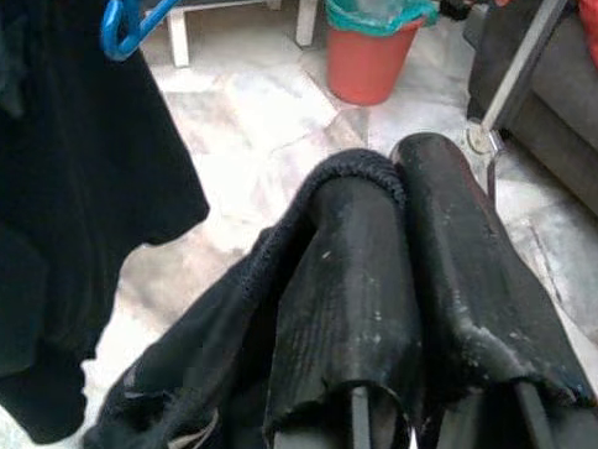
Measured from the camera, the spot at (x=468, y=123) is 136.1 centimeters away.
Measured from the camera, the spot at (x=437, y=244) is 6.5 centimeters away.
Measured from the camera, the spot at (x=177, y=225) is 65.4 centimeters away.
